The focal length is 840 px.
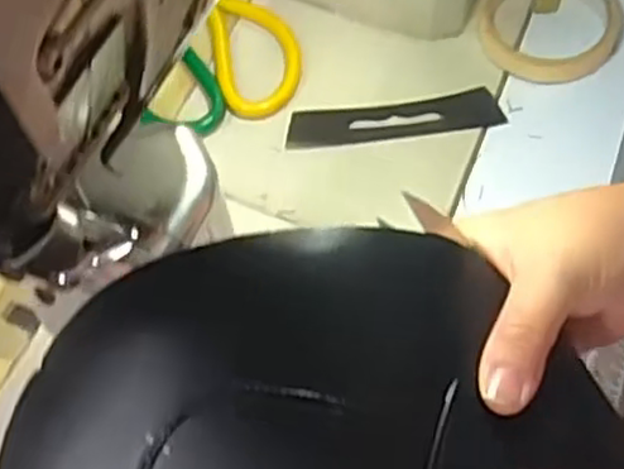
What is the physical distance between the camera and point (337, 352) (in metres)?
0.28

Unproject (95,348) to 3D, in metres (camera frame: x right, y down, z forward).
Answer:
(-0.066, 0.034, 0.276)

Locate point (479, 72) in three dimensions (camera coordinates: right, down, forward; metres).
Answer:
(0.105, -0.101, 0.511)

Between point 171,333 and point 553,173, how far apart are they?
28.4 cm

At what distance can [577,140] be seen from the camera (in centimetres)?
48.9

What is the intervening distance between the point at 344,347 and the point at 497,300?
0.06 m

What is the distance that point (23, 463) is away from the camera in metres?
0.28

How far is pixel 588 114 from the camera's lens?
49.6 cm

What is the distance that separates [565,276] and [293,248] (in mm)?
93

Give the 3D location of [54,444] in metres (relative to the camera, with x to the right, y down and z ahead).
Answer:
(-0.077, 0.062, 0.275)

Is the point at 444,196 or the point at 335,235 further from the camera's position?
the point at 444,196

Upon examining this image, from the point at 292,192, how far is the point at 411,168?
7.1cm

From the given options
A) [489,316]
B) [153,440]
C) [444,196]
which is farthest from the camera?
[444,196]

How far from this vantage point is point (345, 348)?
0.28m

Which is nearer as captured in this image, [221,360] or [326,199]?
[221,360]

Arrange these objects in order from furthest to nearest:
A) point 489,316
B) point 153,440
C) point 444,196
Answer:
point 444,196 > point 489,316 > point 153,440

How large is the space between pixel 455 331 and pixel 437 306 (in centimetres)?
1.0

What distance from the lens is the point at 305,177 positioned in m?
0.49

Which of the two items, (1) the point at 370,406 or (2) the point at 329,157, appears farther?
(2) the point at 329,157

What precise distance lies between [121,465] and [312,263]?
83 millimetres

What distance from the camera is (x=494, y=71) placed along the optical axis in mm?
507

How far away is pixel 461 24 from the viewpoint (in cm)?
51.5

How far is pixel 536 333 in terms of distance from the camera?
0.903ft
